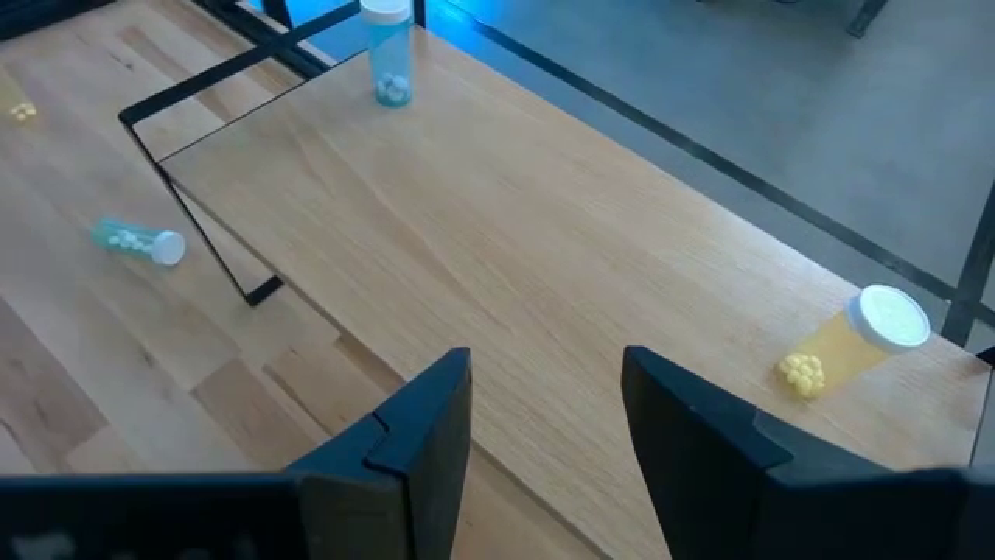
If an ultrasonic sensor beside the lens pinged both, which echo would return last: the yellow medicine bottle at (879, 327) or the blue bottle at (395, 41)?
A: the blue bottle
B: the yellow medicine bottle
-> A
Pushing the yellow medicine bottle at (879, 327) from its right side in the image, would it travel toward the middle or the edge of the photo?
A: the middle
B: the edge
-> A
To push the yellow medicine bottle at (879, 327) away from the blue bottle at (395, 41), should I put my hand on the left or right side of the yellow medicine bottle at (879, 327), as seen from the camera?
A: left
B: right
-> A
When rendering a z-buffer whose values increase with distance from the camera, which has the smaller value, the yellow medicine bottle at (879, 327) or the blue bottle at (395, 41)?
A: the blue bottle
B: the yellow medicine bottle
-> B
